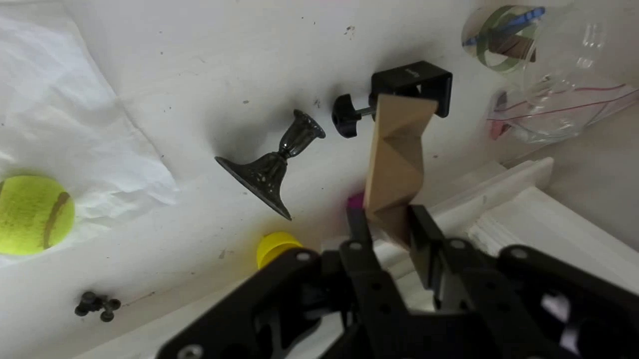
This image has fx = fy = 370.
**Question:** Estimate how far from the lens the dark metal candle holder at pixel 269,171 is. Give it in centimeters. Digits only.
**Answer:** 35.3

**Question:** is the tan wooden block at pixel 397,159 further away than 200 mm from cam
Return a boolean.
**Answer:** false

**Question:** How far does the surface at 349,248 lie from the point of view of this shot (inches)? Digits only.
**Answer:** 5.0

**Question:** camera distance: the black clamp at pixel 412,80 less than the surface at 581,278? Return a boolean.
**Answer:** false

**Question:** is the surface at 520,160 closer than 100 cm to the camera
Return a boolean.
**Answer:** true

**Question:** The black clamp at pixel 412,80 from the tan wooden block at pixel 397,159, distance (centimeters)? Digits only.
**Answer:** 24.4

